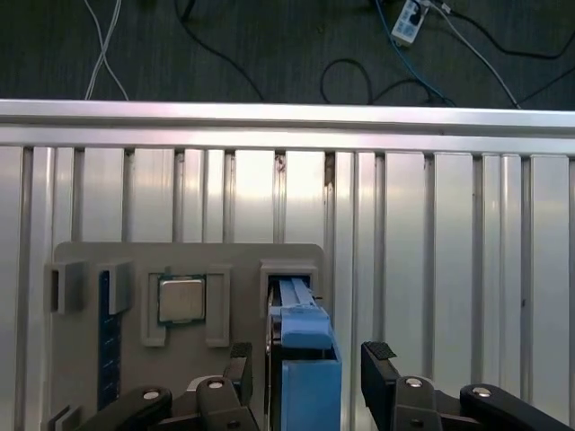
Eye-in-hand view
[INFO] measured depth of the square chip at x=181, y=299: 10.3 inches
[INFO] the disk at x=305, y=395 camera range: 4.8 inches
[INFO] sensor-to-surface at x=38, y=68 distance: 44.3 inches
[INFO] the surface at x=523, y=312 depth beyond the surface at x=101, y=380: 1.7 inches
[INFO] the surface at x=252, y=218 or the surface at x=378, y=98 farther away: The surface at x=378, y=98
[INFO] the surface at x=273, y=161 distance to camera: 11.2 inches
[INFO] camera depth of the surface at x=562, y=277: 11.3 inches
